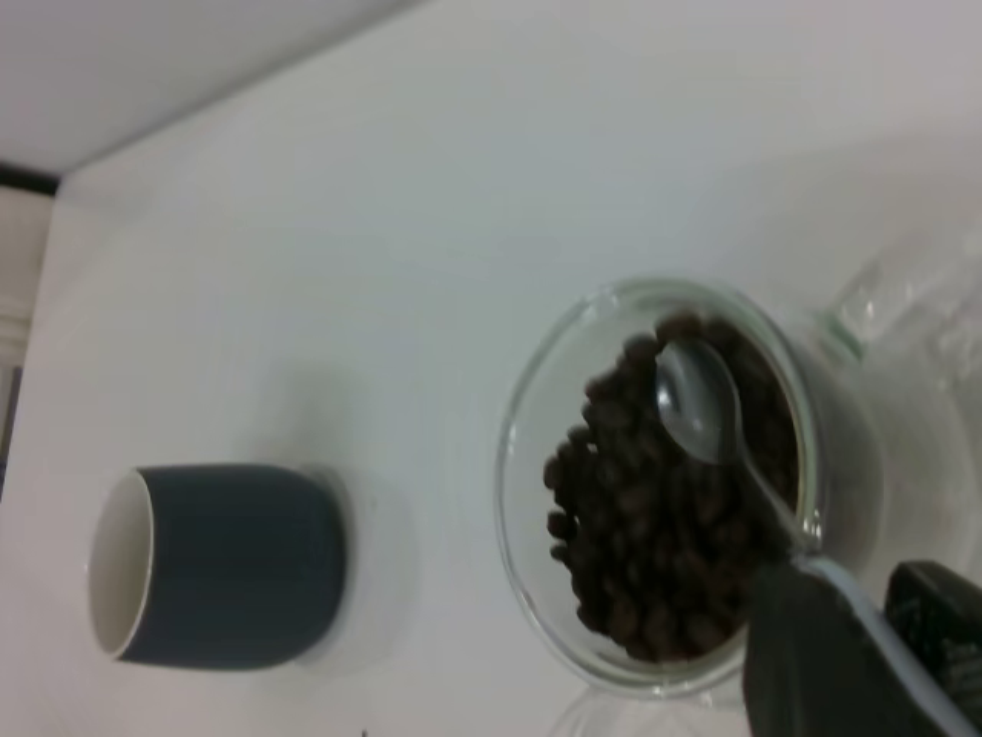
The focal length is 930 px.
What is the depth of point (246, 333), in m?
0.53
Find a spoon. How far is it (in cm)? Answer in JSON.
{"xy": [697, 395], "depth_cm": 19.0}
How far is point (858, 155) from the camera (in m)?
0.25
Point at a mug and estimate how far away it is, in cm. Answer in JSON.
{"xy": [217, 564], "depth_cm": 36.9}
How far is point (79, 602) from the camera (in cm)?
67.8
